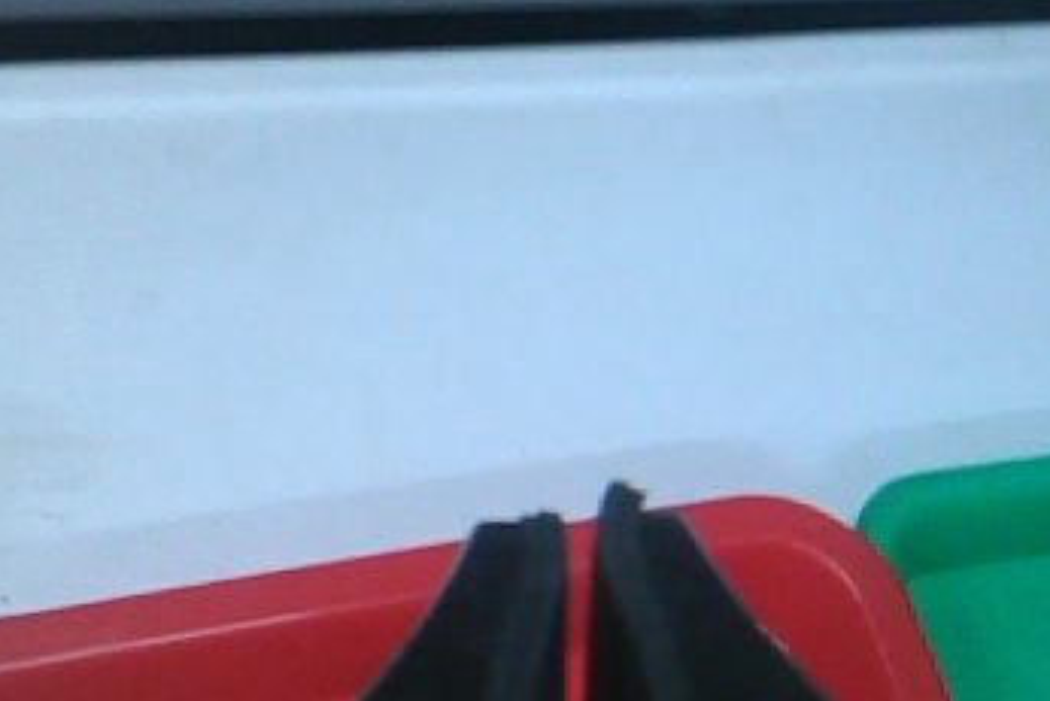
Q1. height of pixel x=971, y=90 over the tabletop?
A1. 0.0 cm.

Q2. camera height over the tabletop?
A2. 36.7 cm.

